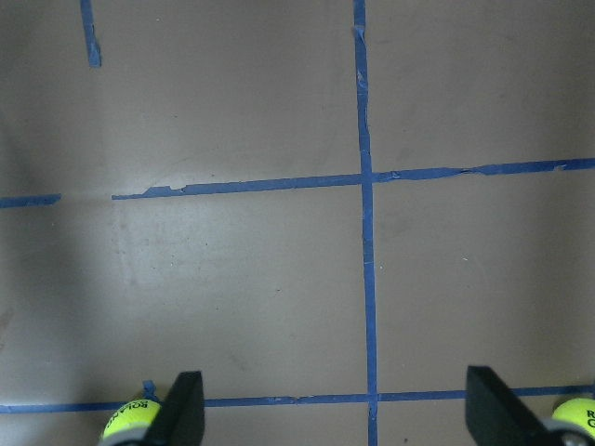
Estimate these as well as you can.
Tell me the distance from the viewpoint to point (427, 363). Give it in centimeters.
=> 45.2 centimeters.
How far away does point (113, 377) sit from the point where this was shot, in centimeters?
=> 47.2 centimeters.
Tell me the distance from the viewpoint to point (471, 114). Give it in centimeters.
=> 39.0 centimeters.
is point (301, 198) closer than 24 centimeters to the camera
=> No.
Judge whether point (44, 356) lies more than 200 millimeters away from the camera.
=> Yes.
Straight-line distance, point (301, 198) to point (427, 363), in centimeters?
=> 22.0 centimeters.
